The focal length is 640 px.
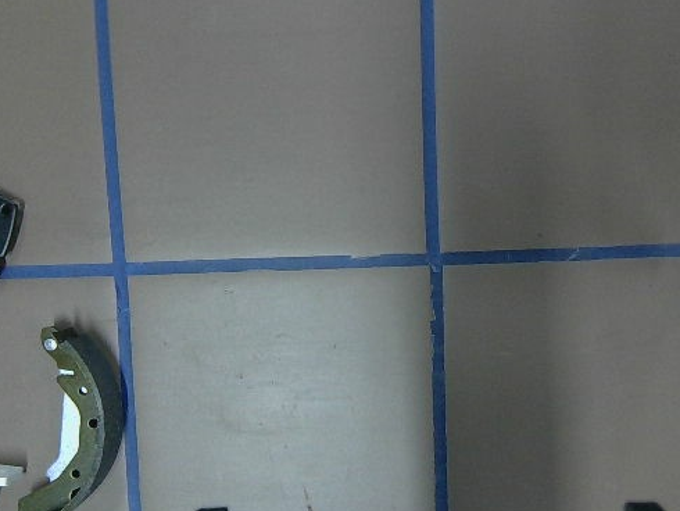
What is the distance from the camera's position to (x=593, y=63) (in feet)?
1.53

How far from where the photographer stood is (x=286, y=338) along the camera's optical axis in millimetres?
492

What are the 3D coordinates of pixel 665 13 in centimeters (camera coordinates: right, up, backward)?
(23.5, 17.5, -46.2)

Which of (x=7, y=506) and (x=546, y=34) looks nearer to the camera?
(x=546, y=34)

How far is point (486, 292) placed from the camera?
0.48m

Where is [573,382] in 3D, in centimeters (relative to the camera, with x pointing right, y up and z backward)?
(17.8, -9.6, -47.7)

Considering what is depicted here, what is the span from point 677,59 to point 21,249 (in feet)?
1.67

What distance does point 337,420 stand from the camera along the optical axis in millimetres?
491

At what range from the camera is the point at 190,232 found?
19.45 inches

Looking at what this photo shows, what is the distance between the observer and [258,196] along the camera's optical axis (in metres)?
0.49

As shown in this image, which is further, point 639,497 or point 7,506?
point 7,506

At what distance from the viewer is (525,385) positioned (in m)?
0.48

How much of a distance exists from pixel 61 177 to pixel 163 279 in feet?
0.35

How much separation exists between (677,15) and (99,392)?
503mm

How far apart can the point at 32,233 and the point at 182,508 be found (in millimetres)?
241

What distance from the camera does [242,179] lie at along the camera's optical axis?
49.0 centimetres

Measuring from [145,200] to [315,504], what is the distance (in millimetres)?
268

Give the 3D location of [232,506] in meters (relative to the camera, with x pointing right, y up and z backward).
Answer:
(-0.084, -0.196, -0.500)

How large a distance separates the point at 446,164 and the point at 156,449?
0.31 metres

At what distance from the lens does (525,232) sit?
1.560 feet
